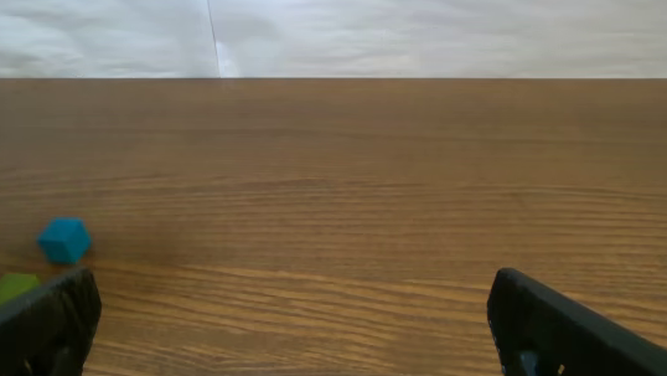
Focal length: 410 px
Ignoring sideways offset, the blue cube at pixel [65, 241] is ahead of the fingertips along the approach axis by 0.184 m.
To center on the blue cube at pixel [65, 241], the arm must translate left.
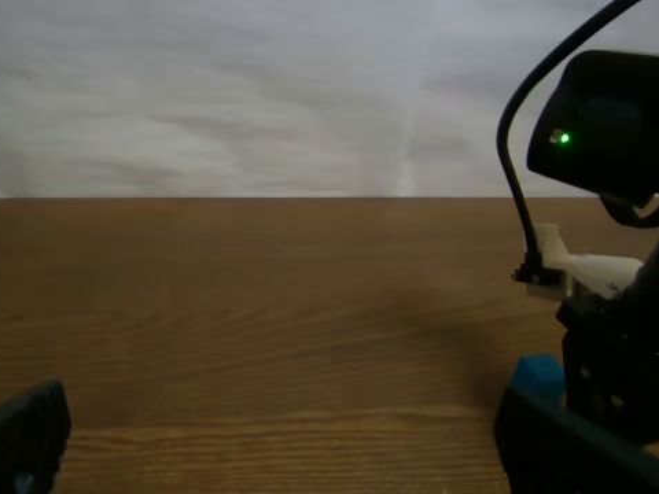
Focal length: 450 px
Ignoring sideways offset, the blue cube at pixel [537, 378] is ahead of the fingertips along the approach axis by 0.185 m.
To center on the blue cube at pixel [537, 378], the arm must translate right.
